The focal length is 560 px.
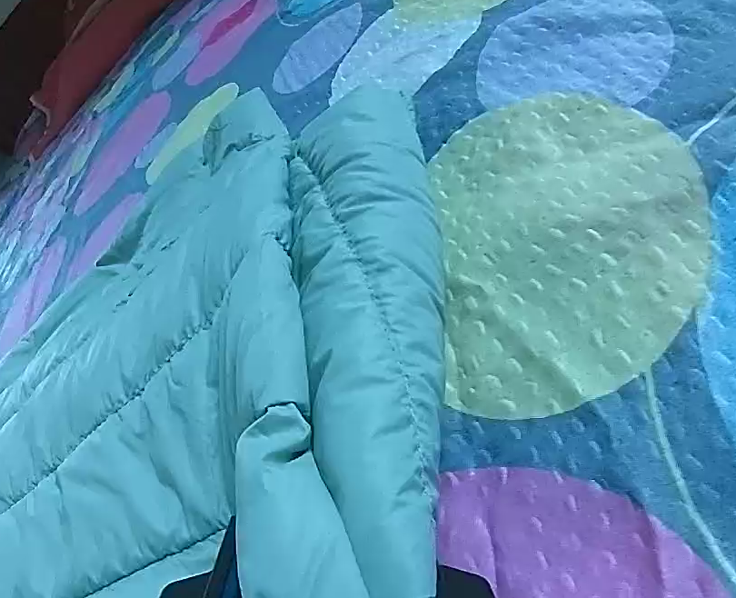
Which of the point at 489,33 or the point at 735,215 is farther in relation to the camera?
the point at 489,33

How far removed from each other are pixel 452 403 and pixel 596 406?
1.48 inches

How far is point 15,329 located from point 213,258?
40.9 centimetres

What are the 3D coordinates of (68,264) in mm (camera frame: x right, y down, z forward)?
(-252, -38, 428)

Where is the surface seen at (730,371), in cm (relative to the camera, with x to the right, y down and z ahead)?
(7.6, 1.2, 9.9)

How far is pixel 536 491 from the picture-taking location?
112mm

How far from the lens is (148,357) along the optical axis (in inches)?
6.33

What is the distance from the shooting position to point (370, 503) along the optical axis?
3.76 inches

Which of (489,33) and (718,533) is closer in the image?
(718,533)

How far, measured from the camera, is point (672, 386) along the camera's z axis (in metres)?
0.105

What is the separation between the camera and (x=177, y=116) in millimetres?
448

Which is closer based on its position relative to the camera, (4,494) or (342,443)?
(342,443)

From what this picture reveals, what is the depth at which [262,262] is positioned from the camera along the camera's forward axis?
0.467ft

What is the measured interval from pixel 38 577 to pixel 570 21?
0.265 metres

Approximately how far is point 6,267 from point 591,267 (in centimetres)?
81.7

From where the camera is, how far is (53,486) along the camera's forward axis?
6.12 inches

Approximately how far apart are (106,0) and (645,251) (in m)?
1.508

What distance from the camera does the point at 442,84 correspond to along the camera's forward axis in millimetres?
212

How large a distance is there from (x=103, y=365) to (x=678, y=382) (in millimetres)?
169

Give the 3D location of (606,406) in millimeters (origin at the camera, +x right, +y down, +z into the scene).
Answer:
(52, 22, 112)

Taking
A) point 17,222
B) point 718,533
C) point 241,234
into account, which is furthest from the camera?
point 17,222

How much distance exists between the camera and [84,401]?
0.168 meters

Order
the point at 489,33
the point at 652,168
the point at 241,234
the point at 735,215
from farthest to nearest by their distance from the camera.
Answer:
the point at 489,33 > the point at 241,234 > the point at 652,168 > the point at 735,215
